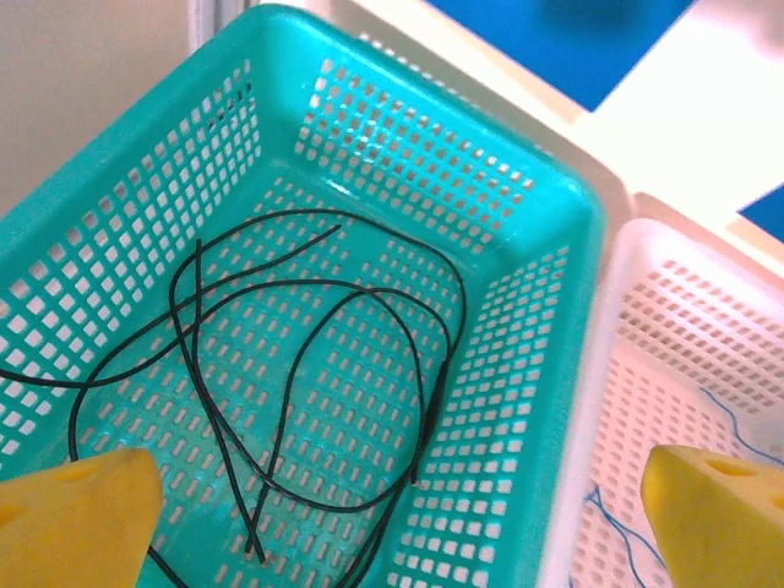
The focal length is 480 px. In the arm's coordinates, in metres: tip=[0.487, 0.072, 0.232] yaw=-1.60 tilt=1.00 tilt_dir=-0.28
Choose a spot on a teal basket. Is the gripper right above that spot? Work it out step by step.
Teal basket: at (287, 115)
Where the gripper would land: (266, 528)
Offset right in the picture ~ -0.022 m (measured parallel to the ground, though from here the point appears right of the landing spot)
Offset up in the picture ~ 0.266 m
Picture right, in the arm's axes = (cos(yaw), sin(yaw)) = (cos(-1.60), sin(-1.60)) = (-0.029, -1.000)
Picture up, in the arm's axes = (-sin(yaw), cos(yaw)) = (1.000, -0.029)
Move = offset right * picture right + offset up * picture up = -0.022 * (-0.029, -1.000) + 0.266 * (1.000, -0.029) = (0.267, 0.014) m
New position = tip + move = (0.487, 0.072) + (0.267, 0.014) = (0.754, 0.086) m
Distance to move = sqrt(0.267**2 + 0.014**2) = 0.267 m
Lined up (within 0.02 m)? 0.267 >= 0.02, so no
